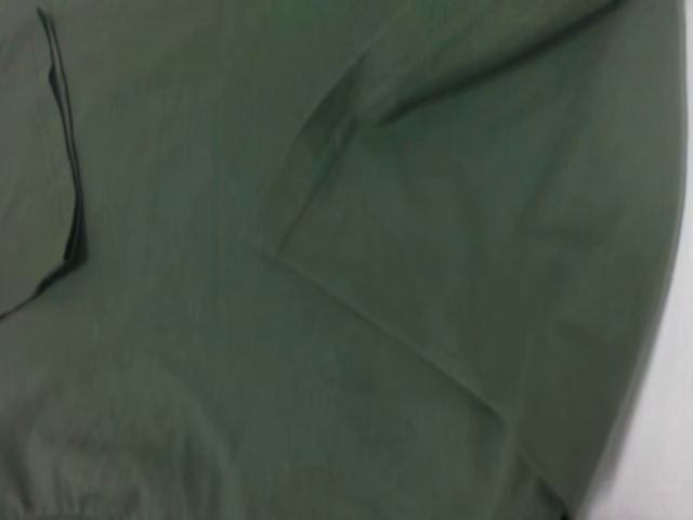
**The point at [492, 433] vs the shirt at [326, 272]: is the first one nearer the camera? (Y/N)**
Y.

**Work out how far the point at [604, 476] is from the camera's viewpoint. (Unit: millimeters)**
194 millimeters.

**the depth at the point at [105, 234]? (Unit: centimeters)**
33.0 centimeters.

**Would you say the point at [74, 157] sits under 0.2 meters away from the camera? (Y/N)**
N.

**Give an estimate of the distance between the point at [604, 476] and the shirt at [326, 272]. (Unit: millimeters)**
118 millimeters.

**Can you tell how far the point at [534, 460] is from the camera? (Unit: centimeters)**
20.6 centimeters.

